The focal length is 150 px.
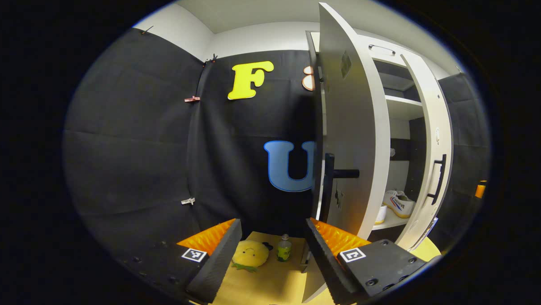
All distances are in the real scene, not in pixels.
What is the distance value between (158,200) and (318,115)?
824mm

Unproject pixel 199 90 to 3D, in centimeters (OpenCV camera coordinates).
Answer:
(-50.4, -50.0, 84.4)

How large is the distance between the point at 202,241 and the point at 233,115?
83.3 centimetres

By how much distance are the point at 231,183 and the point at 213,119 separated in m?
0.462

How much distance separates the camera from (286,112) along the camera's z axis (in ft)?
2.593

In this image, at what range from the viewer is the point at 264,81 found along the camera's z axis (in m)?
0.804

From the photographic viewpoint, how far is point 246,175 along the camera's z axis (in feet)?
2.696

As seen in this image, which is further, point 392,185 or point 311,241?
point 392,185

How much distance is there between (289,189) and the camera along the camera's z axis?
0.805 meters

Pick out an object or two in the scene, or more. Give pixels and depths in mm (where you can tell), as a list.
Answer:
- yellow plush toy (249, 253): 467 mm
- wooden floor (274, 282)

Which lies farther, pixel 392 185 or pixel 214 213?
pixel 214 213

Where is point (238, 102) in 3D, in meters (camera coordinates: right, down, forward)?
(-0.200, -0.351, 0.825)

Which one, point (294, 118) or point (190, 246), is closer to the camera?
point (190, 246)

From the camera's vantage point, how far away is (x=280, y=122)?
2.616 feet

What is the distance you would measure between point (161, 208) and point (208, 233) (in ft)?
2.386

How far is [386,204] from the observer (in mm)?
402

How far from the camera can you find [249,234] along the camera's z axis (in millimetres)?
824

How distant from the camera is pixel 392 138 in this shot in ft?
1.610
